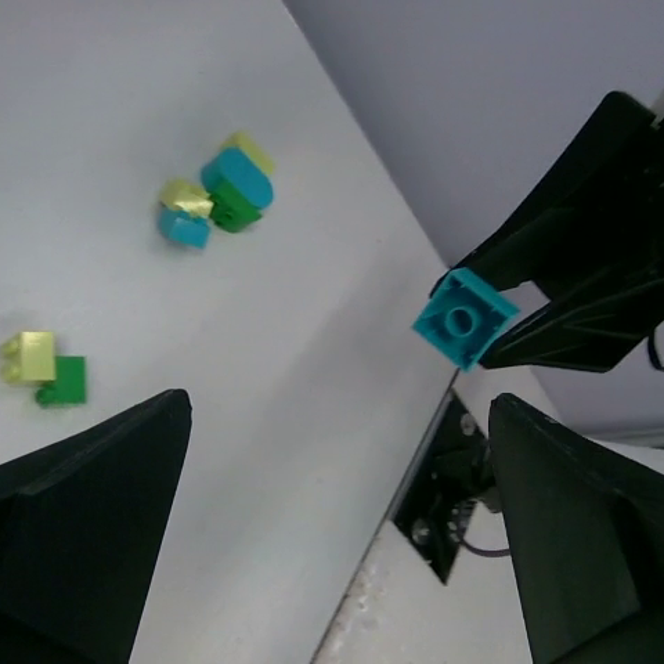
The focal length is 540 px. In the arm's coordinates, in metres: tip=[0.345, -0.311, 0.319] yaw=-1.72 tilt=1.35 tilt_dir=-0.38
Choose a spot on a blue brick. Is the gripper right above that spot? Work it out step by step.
Blue brick: pixel (466, 314)
Spot straight below the gripper: (29, 484)
Error right in the image: about 0.081 m
Error up in the image: about 0.055 m
Image right, in the arm's axes = (cos(yaw), sin(yaw)) = (cos(-1.72), sin(-1.72)) = (-0.149, -0.989)
Image up, in the arm's axes = (-sin(yaw), cos(yaw)) = (0.989, -0.149)
Move = error right * image right + error up * image up = 0.081 * (-0.149, -0.989) + 0.055 * (0.989, -0.149) = (0.042, -0.088) m
Goal = tip + move = (0.345, -0.311) + (0.042, -0.088) = (0.387, -0.399) m
Length of the move = sqrt(0.042^2 + (-0.088)^2) = 0.098 m
Lined up (within 0.02 m)? 0.098 >= 0.02, so no
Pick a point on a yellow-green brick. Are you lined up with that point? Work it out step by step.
Yellow-green brick: pixel (31, 352)
Spot straight below the gripper: (29, 484)
Error right in the image: about -0.024 m
Error up in the image: about 0.076 m
Image right, in the arm's axes = (cos(yaw), sin(yaw)) = (cos(-1.72), sin(-1.72)) = (-0.149, -0.989)
Image up, in the arm's axes = (-sin(yaw), cos(yaw)) = (0.989, -0.149)
Move = error right * image right + error up * image up = -0.024 * (-0.149, -0.989) + 0.076 * (0.989, -0.149) = (0.079, 0.012) m
Goal = tip + move = (0.345, -0.311) + (0.079, 0.012) = (0.424, -0.299) m
Length of the move = sqrt(0.079^2 + 0.012^2) = 0.080 m
Lined up (within 0.02 m)? 0.080 >= 0.02, so no
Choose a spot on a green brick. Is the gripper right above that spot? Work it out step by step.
Green brick: pixel (67, 390)
Spot straight below the gripper: (29, 484)
Error right in the image: about 0.003 m
Error up in the image: about 0.057 m
Image right, in the arm's axes = (cos(yaw), sin(yaw)) = (cos(-1.72), sin(-1.72)) = (-0.149, -0.989)
Image up, in the arm's axes = (-sin(yaw), cos(yaw)) = (0.989, -0.149)
Move = error right * image right + error up * image up = 0.003 * (-0.149, -0.989) + 0.057 * (0.989, -0.149) = (0.056, -0.011) m
Goal = tip + move = (0.345, -0.311) + (0.056, -0.011) = (0.401, -0.322) m
Length of the move = sqrt(0.056^2 + (-0.011)^2) = 0.057 m
Lined up (within 0.02 m)? 0.057 >= 0.02, so no
